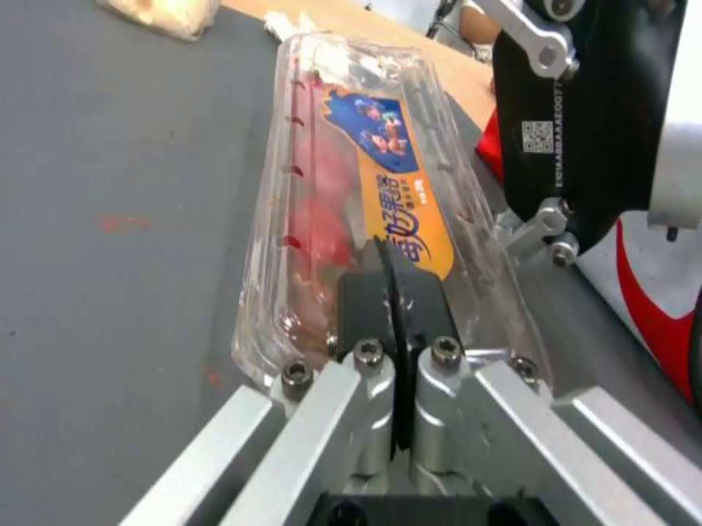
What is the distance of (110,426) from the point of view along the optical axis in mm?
93

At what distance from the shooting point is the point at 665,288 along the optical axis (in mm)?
200

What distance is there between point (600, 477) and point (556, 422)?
0.01 metres

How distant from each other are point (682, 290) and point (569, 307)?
5.4 cm

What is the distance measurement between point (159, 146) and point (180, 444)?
4.59 inches

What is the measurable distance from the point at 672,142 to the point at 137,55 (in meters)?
0.26

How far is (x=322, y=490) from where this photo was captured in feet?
0.22

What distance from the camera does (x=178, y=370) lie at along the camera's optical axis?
0.11 m

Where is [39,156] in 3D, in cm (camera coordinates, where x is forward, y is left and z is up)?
(13.8, 12.2, 3.2)

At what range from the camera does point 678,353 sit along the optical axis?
7.84 inches

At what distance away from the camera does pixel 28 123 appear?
5.77 inches

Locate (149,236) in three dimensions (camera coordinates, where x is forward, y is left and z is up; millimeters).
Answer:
(135, 76, 9)

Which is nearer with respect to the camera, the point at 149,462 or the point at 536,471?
the point at 536,471

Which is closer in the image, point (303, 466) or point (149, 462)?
point (303, 466)

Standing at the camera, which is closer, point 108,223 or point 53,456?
point 53,456

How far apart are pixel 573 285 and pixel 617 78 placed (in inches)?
6.61

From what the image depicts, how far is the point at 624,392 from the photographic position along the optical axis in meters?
0.19

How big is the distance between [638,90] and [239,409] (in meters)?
0.12

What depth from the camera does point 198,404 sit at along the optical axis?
0.344 feet

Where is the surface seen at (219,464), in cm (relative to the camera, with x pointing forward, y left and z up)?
(6.7, 2.5, -2.8)

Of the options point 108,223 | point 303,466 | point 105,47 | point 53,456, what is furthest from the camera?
point 105,47

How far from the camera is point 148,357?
0.353ft

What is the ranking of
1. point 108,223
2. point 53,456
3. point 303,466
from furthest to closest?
point 108,223 > point 53,456 > point 303,466
